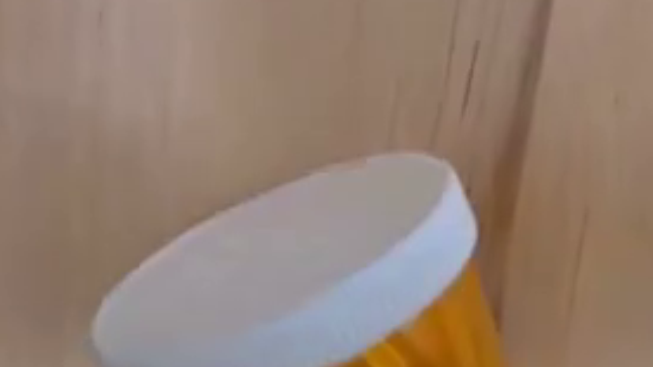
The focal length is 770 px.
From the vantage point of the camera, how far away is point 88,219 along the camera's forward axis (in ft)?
0.367

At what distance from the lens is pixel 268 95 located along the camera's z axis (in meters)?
0.109

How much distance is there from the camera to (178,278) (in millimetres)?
97

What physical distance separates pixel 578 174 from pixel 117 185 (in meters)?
0.066

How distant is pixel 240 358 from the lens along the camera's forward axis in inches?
3.00

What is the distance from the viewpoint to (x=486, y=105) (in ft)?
0.360

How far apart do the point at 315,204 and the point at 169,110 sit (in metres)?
0.026

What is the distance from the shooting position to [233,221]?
4.20 inches

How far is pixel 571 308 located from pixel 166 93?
0.223 ft

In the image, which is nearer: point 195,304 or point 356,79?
point 195,304

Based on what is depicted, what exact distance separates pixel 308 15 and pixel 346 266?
41mm

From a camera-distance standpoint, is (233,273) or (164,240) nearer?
(233,273)

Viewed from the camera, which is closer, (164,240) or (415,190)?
(415,190)

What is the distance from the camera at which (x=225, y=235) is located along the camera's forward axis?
103 millimetres

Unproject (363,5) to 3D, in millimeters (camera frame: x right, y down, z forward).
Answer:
(5, -23, 107)

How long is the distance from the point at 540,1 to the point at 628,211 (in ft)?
0.108

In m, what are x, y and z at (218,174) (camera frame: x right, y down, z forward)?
(-0.015, -0.001, 0.111)

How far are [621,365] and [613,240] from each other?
0.069ft

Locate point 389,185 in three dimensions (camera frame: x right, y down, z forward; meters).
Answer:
(0.008, 0.000, 0.096)

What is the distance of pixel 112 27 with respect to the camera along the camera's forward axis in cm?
10.6

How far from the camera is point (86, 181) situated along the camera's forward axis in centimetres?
11.1
